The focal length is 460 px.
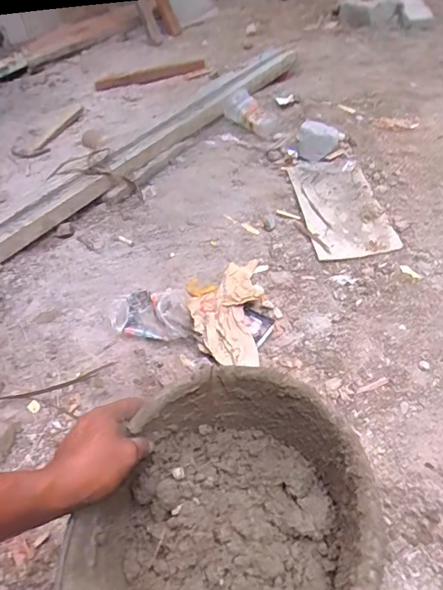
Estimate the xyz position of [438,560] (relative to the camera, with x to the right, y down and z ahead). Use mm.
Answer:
(260, 318, 547)

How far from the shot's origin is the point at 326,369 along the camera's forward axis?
0.749 metres

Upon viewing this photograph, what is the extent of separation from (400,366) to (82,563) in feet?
1.805

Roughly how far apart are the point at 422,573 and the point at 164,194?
38.38 inches

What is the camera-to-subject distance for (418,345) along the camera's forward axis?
0.782 metres

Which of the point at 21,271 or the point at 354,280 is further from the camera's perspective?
the point at 21,271

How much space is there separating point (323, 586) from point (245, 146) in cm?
123.8

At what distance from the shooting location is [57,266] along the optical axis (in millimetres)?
992

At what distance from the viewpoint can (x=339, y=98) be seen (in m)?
1.560

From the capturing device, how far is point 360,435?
0.657 meters

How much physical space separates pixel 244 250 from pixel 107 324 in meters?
0.332

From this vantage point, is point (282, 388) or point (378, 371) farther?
point (378, 371)

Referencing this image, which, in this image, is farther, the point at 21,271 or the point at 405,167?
the point at 405,167

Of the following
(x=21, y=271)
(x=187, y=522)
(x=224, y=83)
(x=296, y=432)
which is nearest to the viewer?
(x=187, y=522)

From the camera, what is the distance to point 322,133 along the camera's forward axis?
1250 millimetres

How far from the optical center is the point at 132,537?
500 millimetres

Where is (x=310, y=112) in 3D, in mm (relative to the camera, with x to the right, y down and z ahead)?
(287, -586, 1466)

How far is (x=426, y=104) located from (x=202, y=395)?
4.404 ft

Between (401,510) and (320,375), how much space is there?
224 mm

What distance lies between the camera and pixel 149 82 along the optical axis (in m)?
1.994

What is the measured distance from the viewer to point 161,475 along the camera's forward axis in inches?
19.77

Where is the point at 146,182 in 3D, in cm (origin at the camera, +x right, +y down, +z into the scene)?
(-20.5, -30.8, 125.4)

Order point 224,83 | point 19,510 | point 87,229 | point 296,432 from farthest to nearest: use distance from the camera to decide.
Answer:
point 224,83 → point 87,229 → point 296,432 → point 19,510
